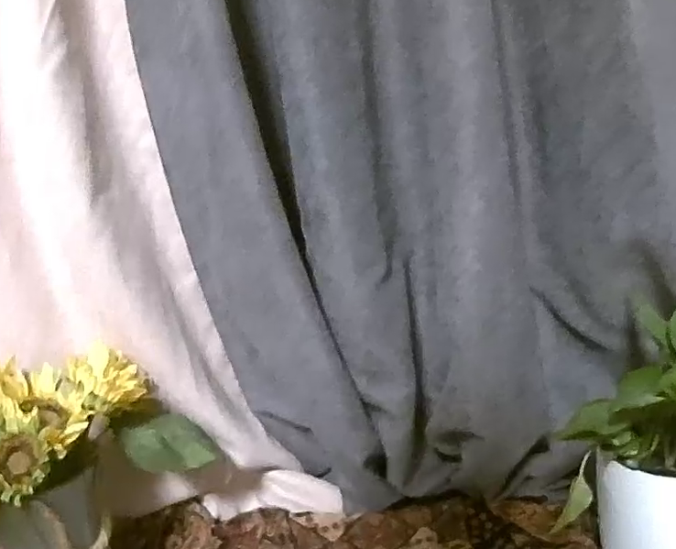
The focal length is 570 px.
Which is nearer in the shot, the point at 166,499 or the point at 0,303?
the point at 0,303

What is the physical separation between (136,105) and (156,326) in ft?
0.784

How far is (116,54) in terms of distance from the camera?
1.769ft

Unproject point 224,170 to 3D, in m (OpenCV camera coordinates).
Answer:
(-0.102, -0.098, 0.503)

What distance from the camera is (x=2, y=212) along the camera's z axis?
0.479 m

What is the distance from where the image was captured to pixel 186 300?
1.932 ft

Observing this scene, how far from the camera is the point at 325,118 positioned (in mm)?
520

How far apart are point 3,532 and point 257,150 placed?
0.406 meters

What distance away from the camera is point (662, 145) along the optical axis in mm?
441

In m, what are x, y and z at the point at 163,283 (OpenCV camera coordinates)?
(-0.186, 0.004, 0.585)

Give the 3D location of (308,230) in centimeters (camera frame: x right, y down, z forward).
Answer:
(-2.9, -4.3, 54.1)

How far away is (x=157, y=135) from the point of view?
498 mm

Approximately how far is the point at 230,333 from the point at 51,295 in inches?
7.49

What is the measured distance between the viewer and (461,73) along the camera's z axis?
47.8cm

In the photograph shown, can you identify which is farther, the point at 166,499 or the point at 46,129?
the point at 166,499

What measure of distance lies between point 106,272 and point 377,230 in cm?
28.4

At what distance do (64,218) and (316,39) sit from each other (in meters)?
0.302

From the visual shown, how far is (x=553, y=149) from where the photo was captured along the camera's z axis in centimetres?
48.5

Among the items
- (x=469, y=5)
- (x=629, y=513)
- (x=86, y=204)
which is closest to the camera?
(x=629, y=513)

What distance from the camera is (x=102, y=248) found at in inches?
22.12

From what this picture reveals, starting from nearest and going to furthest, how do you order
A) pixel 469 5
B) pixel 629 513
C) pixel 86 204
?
1. pixel 629 513
2. pixel 469 5
3. pixel 86 204

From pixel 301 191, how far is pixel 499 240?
19.1 centimetres
